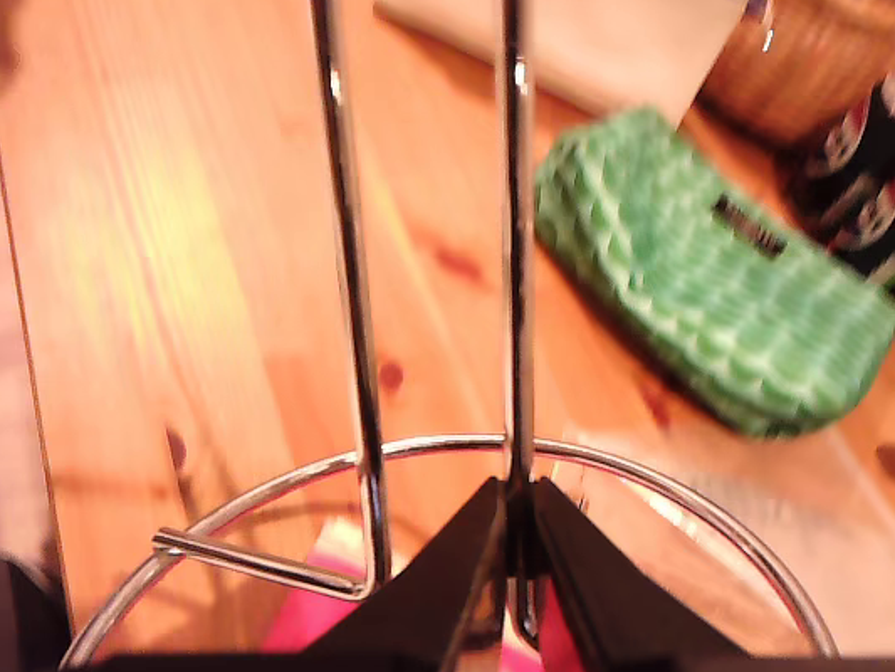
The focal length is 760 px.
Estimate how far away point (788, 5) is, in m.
0.493
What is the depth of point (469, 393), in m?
0.368
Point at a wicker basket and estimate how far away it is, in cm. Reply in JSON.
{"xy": [855, 10], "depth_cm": 49.1}
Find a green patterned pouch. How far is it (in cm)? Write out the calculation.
Pixel: (773, 333)
Edges: (549, 153), (858, 399)
Apparent span = sqrt((858 - 549)**2 + (399 - 153)**2) = 395 px
Physical span ~ 21.0 cm
Depth = focal length * physical span / apparent span = 760 * 21.0 / 395 = 40.4 cm
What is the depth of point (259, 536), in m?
0.296
